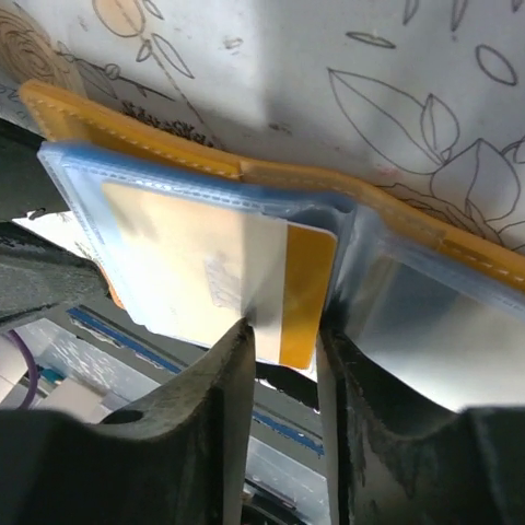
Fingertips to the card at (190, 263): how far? 4.0 cm
